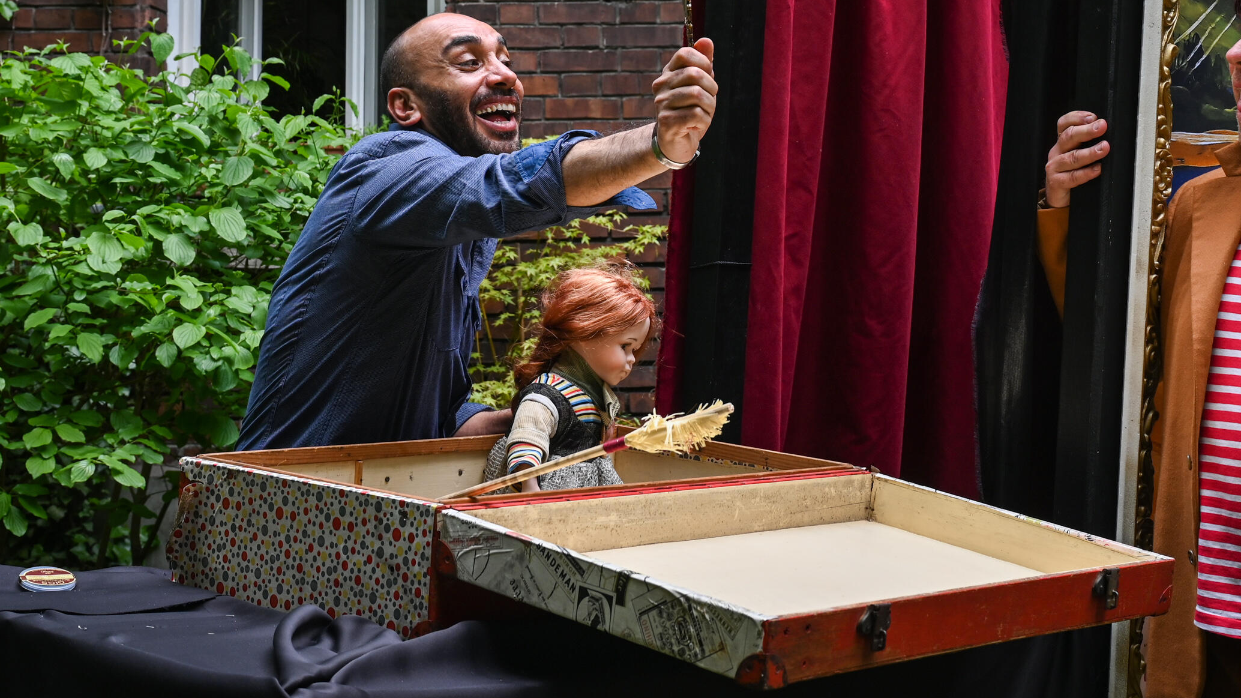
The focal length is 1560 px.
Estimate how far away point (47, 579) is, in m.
1.951
